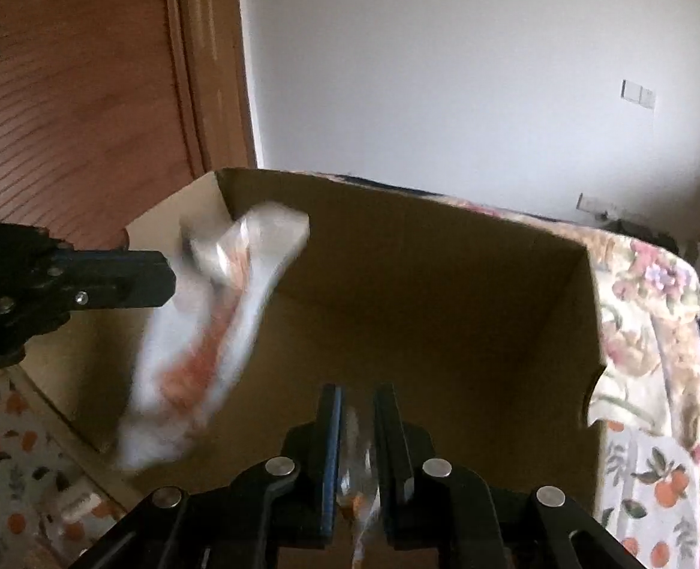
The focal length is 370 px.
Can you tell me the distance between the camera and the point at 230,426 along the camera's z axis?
24.0 cm

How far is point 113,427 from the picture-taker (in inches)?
8.78

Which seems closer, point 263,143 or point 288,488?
point 288,488

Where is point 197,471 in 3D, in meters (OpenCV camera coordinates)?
(-0.104, 0.125, 0.211)

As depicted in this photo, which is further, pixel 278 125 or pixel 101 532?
pixel 278 125

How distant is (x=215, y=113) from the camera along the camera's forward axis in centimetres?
162.4

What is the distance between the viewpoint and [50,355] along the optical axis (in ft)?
0.594

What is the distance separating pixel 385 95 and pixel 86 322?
1.725m

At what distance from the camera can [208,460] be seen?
0.218 metres

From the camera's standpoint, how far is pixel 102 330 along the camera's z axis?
218 millimetres

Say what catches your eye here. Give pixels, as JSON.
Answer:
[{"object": "white-and-orange snack packet", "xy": [209, 346]}, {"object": "thin clear-and-orange wrapper", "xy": [358, 495]}, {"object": "floral cloth", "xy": [658, 442]}]

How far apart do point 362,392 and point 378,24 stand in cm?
170.6

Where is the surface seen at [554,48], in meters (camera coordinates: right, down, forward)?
(0.858, -1.013, 1.153)

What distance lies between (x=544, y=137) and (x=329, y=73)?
42.52 inches

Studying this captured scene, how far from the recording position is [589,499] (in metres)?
0.089

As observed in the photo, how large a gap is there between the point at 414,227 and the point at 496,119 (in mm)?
1544

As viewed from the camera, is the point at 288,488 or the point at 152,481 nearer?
the point at 288,488

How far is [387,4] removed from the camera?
130.9 cm
